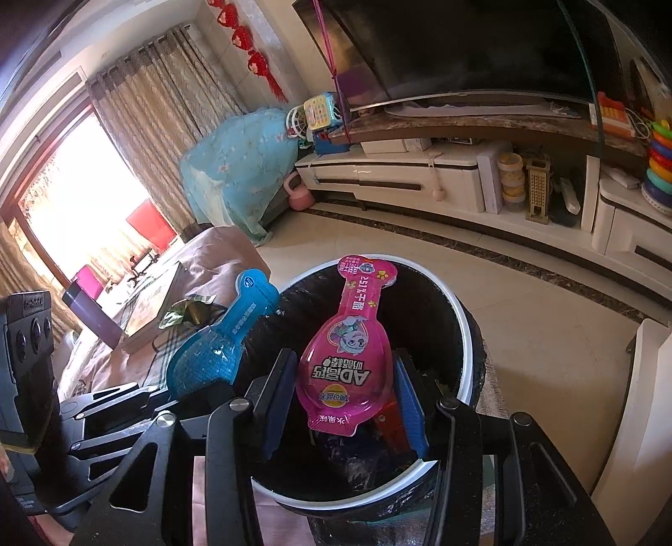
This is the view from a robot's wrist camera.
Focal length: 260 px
Tell me how far into the scene the point at x=430, y=288 sits, measured from the camera. In centimeters, please. Tell me briefly.
=> Looks like 17.7 cm.
Is it more than 30 cm from the camera to the point at x=468, y=100? True or false?
=> true
Out of the point at x=380, y=435 and the point at x=287, y=373, which is closer in? Tell me briefly.
=> Should be the point at x=287, y=373.
What's the depth of the point at x=482, y=185 in this frame, in centimeters? Answer in a sentence.
=> The camera is 68.4 cm from the point at x=482, y=185.
How far is the point at x=364, y=240 away from the point at x=468, y=100, in centimeters? Tell me briefly.
=> Around 71.2 cm.
